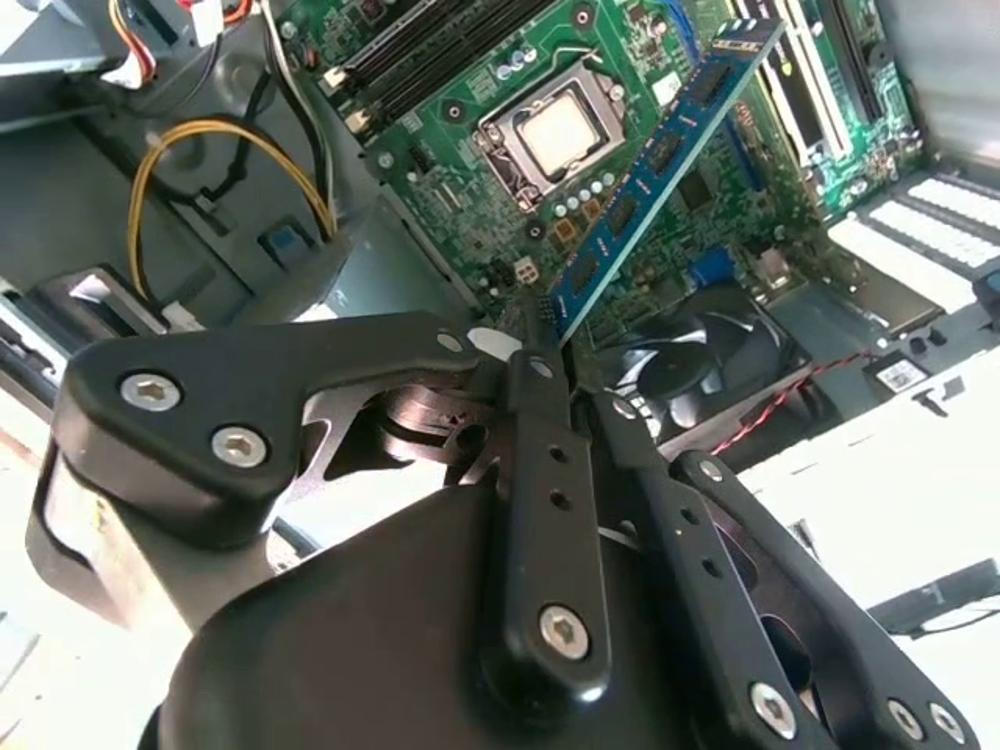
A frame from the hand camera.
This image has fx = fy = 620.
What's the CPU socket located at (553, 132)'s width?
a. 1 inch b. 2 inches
b.
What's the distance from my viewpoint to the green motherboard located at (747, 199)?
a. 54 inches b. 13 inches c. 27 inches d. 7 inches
b.
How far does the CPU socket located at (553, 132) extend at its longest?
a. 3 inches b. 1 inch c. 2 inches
a.
